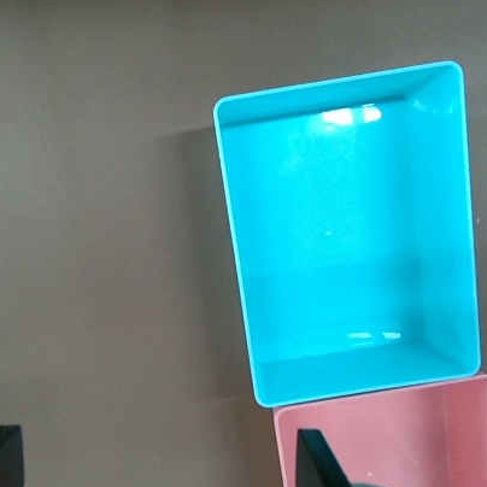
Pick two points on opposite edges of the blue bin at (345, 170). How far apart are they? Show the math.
Real size ≈ 25.3 cm
Edges: (236, 252), (472, 217)
Apparent size = √((472 − 236)² + (252 − 217)²) = 239 px
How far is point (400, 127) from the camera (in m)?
0.548
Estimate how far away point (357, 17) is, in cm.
53.0
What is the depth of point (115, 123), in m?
0.548
